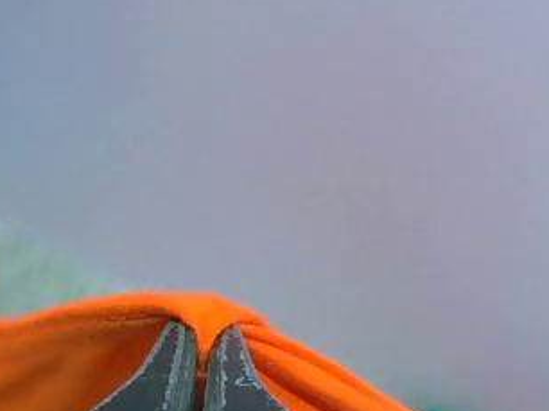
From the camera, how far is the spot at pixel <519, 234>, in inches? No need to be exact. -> approx. 29 inches
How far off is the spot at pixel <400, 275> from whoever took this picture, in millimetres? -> approx. 786 millimetres
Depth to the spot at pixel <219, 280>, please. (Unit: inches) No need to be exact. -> approx. 32 inches
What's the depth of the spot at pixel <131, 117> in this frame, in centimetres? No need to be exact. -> approx. 68 centimetres
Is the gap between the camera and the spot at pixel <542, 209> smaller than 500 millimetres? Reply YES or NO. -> NO
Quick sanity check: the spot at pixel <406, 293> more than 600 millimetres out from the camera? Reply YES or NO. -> YES
